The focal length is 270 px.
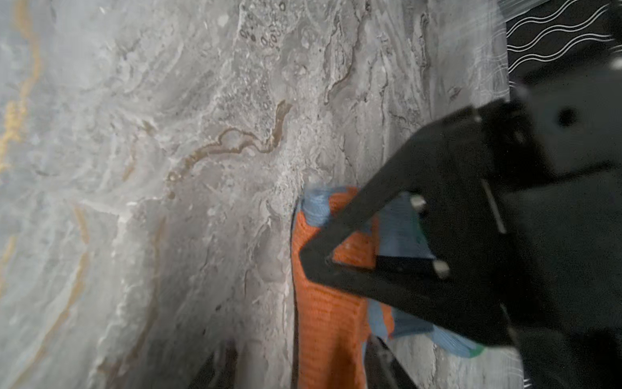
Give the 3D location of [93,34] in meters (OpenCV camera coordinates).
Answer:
(-0.072, -0.050, 0.088)

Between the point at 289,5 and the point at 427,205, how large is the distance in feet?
0.433

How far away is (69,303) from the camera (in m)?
0.077

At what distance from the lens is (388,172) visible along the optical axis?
0.294 ft

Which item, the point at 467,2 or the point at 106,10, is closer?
the point at 106,10

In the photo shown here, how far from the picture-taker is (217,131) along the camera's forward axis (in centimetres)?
11.6

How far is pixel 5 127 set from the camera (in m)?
0.072

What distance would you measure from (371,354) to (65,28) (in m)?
0.139

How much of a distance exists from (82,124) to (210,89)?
0.158ft

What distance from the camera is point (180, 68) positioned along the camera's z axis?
10.7cm

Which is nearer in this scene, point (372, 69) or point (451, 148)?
point (451, 148)

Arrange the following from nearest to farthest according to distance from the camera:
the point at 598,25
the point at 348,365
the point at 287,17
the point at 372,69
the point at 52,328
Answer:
the point at 52,328 < the point at 348,365 < the point at 287,17 < the point at 372,69 < the point at 598,25

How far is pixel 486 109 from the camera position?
75 millimetres

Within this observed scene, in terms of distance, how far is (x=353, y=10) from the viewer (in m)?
0.196

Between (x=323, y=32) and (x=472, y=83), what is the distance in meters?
0.308

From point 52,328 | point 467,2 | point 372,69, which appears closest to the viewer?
point 52,328

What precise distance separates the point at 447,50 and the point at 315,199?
30.4 centimetres

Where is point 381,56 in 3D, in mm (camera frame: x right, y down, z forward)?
(56, -102, 218)

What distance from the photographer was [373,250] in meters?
0.126

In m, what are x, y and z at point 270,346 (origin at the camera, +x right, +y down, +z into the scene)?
(-0.019, 0.066, 0.124)

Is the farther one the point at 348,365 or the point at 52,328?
the point at 348,365

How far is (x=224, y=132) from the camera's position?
117mm

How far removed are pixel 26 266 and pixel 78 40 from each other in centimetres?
6.7
